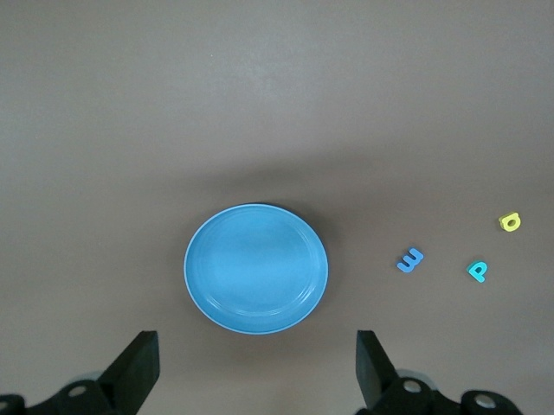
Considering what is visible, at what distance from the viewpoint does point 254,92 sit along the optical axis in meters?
0.42

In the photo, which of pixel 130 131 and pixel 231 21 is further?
pixel 130 131

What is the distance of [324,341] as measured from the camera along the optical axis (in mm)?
523

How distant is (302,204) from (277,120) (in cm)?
11.7

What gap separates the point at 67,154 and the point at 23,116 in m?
0.07

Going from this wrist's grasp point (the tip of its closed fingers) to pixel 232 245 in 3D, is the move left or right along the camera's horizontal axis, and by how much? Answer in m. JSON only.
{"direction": "left", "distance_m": 0.056}

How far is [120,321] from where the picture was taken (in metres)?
0.51

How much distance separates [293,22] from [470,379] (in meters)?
0.61

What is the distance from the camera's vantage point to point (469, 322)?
20.49 inches

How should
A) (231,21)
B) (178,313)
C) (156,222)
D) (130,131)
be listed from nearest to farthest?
(231,21) < (130,131) < (156,222) < (178,313)

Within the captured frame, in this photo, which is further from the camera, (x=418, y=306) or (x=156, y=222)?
(x=418, y=306)

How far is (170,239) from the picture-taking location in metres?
0.47

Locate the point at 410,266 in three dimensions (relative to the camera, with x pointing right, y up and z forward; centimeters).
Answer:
(19.0, -8.0, 48.4)

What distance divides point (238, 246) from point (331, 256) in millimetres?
133

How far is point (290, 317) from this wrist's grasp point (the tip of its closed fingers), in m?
0.34

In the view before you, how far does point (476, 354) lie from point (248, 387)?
373mm

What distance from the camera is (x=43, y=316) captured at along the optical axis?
1.639 feet

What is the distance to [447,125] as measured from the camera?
0.44 meters

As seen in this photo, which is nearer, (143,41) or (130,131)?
(143,41)

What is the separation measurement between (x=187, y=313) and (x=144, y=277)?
8.2 cm

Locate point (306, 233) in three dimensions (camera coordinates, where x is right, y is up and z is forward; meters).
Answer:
(0.037, -0.030, 0.457)

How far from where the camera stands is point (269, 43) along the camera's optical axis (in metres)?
0.41

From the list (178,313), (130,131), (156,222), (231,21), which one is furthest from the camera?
(178,313)

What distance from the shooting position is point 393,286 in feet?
1.64

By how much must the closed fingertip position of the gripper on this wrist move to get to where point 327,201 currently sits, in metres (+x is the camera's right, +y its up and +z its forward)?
(0.076, 0.076, 0.298)

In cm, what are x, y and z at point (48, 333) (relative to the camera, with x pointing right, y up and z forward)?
(-35.3, -18.6, 50.7)

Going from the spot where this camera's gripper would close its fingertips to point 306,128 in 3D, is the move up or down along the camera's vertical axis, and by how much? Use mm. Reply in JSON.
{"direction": "up", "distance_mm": 170}
